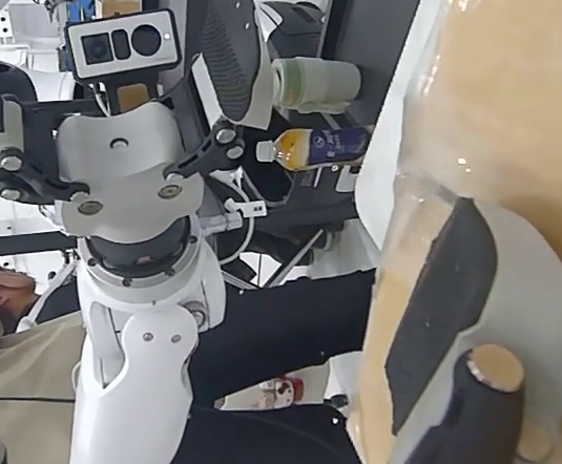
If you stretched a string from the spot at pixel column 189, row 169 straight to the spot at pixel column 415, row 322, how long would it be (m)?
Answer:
0.153 m
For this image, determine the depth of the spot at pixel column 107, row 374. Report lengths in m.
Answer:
0.359 m
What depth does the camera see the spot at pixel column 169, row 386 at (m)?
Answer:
0.361 m
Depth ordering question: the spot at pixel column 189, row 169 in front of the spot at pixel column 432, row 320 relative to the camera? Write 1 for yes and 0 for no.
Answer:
0
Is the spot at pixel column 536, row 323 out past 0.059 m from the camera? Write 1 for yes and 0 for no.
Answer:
1
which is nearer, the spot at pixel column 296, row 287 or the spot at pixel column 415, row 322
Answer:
The spot at pixel column 415, row 322
